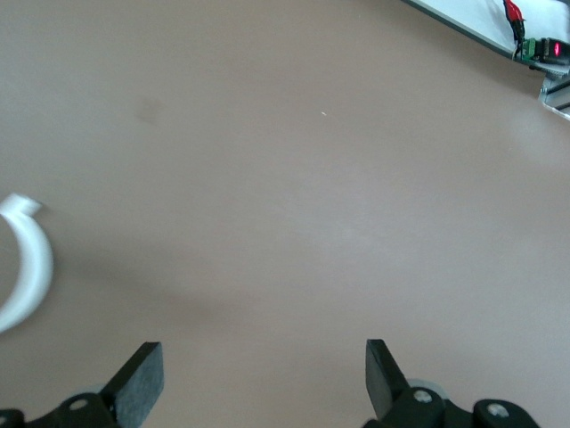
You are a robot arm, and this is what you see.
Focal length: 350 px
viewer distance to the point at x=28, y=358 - 387 mm
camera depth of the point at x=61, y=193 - 394 mm
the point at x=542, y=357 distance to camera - 495 mm
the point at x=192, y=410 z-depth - 416 mm
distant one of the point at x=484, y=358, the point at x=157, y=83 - the point at x=484, y=358
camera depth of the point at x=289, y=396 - 436 mm
